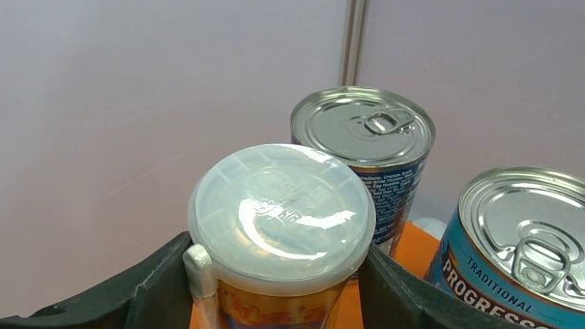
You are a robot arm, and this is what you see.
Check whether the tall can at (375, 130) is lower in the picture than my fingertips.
no

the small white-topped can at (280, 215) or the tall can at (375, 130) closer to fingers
the small white-topped can

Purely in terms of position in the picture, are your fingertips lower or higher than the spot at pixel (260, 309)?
higher

